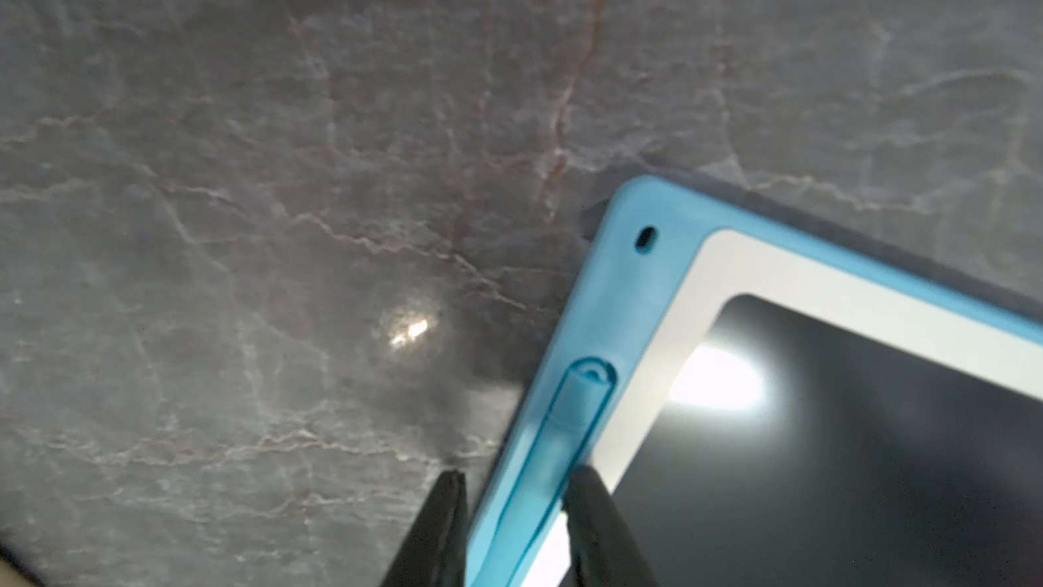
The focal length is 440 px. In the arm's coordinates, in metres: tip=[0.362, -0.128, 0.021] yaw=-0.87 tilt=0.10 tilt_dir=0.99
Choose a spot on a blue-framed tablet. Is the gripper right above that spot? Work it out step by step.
Blue-framed tablet: at (861, 448)
Where the gripper would land: (505, 483)
Offset right in the image ~ 0.071 m
Offset up in the image ~ 0.014 m
Image right, in the arm's axes = (cos(yaw), sin(yaw)) = (cos(-0.87), sin(-0.87)) = (0.645, -0.764)
Image up, in the arm's axes = (-sin(yaw), cos(yaw)) = (0.764, 0.645)
Move = offset right * image right + offset up * image up = 0.071 * (0.645, -0.764) + 0.014 * (0.764, 0.645) = (0.056, -0.045) m
New position = tip + move = (0.362, -0.128) + (0.056, -0.045) = (0.418, -0.173) m
Distance to move = sqrt(0.056**2 + (-0.045)**2) = 0.072 m
Lined up (within 0.02 m)? 0.072 >= 0.02, so no
